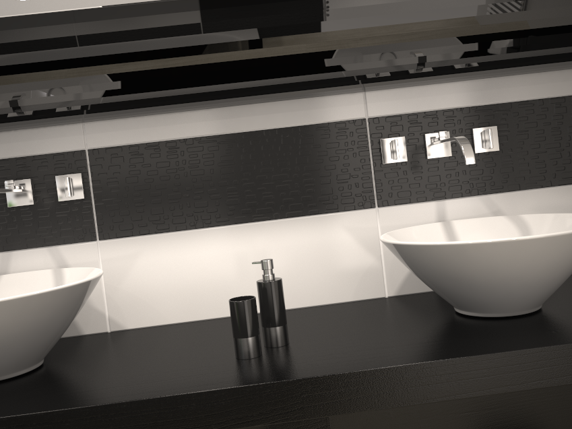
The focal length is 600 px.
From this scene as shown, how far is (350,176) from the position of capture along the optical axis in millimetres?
1840

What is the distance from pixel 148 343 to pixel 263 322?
371mm

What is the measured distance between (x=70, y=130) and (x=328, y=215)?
82cm

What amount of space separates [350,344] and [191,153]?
2.54 ft

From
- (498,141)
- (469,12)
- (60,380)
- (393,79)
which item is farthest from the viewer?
(498,141)

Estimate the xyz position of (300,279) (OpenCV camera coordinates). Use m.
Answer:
(0.05, 0.20, 1.84)

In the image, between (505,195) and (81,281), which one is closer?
(81,281)

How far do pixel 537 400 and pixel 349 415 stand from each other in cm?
54

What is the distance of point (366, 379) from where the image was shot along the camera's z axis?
119cm

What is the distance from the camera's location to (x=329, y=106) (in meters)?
1.83

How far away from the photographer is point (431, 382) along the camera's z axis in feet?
3.95

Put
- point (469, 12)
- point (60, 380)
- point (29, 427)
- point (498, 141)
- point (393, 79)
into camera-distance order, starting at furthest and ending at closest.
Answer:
1. point (498, 141)
2. point (393, 79)
3. point (469, 12)
4. point (60, 380)
5. point (29, 427)

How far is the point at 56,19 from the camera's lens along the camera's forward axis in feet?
4.96

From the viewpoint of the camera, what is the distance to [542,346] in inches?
48.1

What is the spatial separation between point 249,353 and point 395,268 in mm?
674

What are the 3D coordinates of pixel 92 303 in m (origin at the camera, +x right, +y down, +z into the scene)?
(-0.59, 0.27, 1.80)

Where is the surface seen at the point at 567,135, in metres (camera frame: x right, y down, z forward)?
(0.88, -0.25, 1.88)

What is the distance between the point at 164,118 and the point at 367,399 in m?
1.03

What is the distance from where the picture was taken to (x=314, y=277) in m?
1.85

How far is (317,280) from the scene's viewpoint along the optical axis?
1.85 m

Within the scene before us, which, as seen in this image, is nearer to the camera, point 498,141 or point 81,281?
point 81,281

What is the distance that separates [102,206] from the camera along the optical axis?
1791 millimetres

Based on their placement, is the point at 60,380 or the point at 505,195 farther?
the point at 505,195
